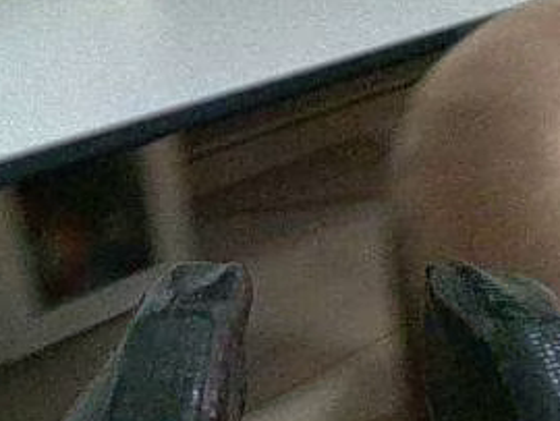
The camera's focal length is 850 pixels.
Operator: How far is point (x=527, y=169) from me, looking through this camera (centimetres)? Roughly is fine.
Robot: roughly 54 centimetres
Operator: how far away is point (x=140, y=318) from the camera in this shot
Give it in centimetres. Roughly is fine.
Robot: roughly 8 centimetres
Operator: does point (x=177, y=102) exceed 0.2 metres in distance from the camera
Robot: yes
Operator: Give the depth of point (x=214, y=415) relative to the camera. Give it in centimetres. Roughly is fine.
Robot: roughly 7 centimetres
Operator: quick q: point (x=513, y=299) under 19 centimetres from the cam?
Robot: yes
